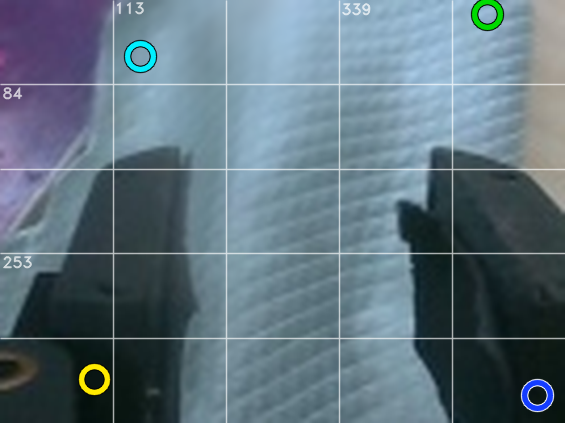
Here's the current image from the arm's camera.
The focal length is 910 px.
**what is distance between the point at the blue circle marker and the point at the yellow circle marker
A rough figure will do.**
Roughly 0.03 metres.

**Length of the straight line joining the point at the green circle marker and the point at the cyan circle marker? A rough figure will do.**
That's roughly 0.06 metres.

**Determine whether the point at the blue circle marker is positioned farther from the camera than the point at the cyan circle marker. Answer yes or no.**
no

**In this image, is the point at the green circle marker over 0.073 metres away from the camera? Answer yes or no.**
yes

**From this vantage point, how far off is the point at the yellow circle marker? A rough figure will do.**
About 0.07 metres.

